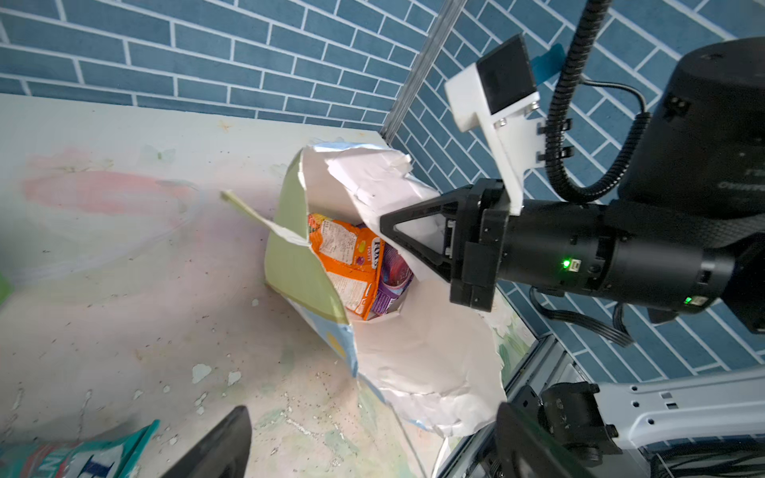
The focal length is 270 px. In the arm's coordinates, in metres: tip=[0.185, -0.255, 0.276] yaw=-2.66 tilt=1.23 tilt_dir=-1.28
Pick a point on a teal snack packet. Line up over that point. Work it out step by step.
Teal snack packet: pixel (97, 459)
Spot straight below the gripper: (249, 469)
Gap right in the image: about -0.118 m
Gap up in the image: about -0.001 m
Image right, in the arm's axes = (cos(yaw), sin(yaw)) = (cos(-2.66), sin(-2.66)) = (-0.886, -0.463)
Image up, in the arm's axes = (-sin(yaw), cos(yaw)) = (0.463, -0.886)
Move = gap right * image right + gap up * image up = -0.118 * (-0.886, -0.463) + (-0.001) * (0.463, -0.886) = (0.104, 0.056) m
New position = tip + move = (0.185, -0.255) + (0.104, 0.056) = (0.289, -0.199) m
Distance to move = sqrt(0.104^2 + 0.056^2) = 0.118 m
Lined up already (within 0.02 m)? 0.118 >= 0.02, so no
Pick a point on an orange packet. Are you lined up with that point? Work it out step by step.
Orange packet: pixel (346, 246)
Spot straight below the gripper: (249, 469)
Gap right in the image: about 0.049 m
Gap up in the image: about 0.235 m
Image right, in the arm's axes = (cos(yaw), sin(yaw)) = (cos(-2.66), sin(-2.66)) = (-0.886, -0.463)
Image up, in the arm's axes = (-sin(yaw), cos(yaw)) = (0.463, -0.886)
Move = gap right * image right + gap up * image up = 0.049 * (-0.886, -0.463) + 0.235 * (0.463, -0.886) = (0.065, -0.231) m
New position = tip + move = (0.185, -0.255) + (0.065, -0.231) = (0.250, -0.486) m
Distance to move = sqrt(0.065^2 + (-0.231)^2) = 0.240 m
Lined up (within 0.02 m)? 0.240 >= 0.02, so no
